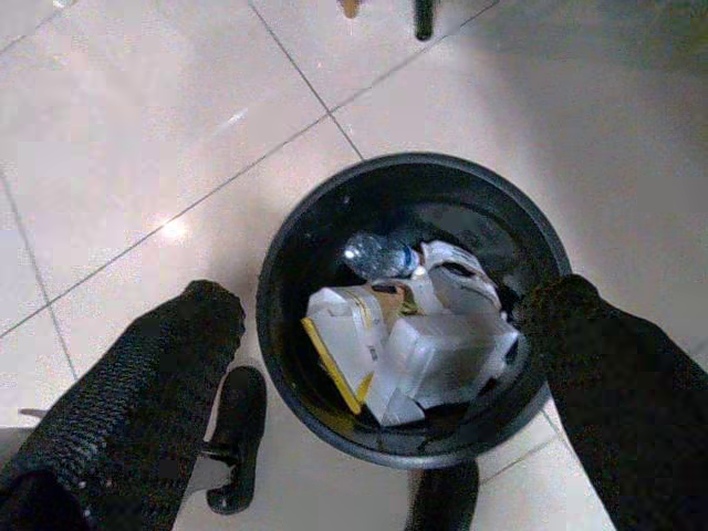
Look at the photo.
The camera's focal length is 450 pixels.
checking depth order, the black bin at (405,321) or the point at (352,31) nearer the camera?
black bin at (405,321)
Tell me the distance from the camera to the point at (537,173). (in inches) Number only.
23.5
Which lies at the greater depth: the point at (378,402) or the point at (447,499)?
point at (447,499)
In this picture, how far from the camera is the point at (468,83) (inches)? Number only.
25.2
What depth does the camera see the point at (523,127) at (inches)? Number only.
24.1
